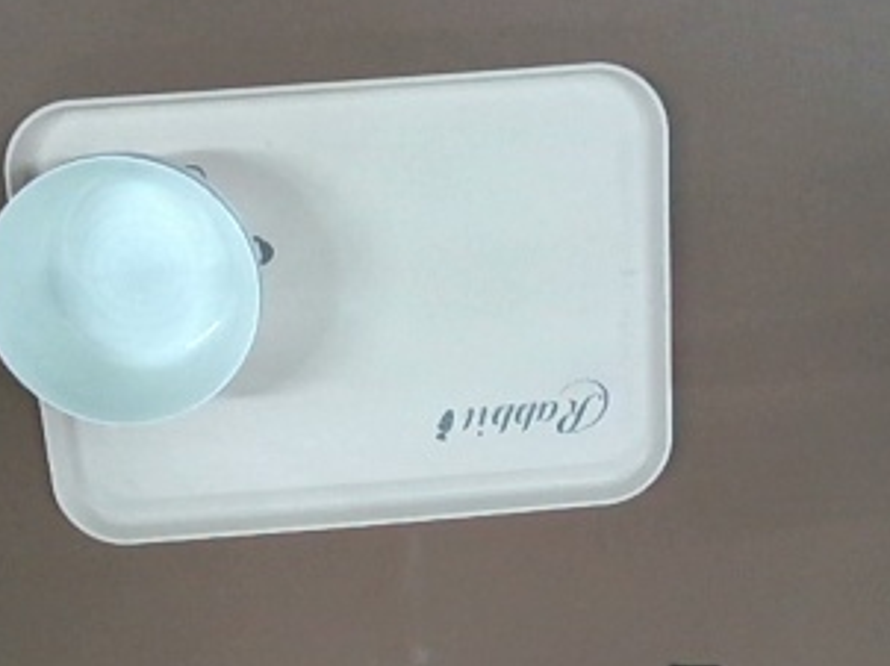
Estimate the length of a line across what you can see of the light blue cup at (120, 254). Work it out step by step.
Real span: about 11.9 cm
Endpoints: (120, 154), (120, 422)
Apparent span = 422 - 154 = 268 px
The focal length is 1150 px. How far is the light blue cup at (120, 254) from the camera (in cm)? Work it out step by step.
Distance = focal length * real span / apparent span = 1150 * 11.9 / 268 = 51.1 cm
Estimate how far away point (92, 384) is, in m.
0.512
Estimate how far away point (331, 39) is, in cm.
52.2
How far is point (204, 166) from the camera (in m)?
0.531
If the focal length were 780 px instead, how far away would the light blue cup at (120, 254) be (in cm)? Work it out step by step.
Distance = focal length * real span / apparent span = 780 * 11.9 / 268 = 34.6 cm
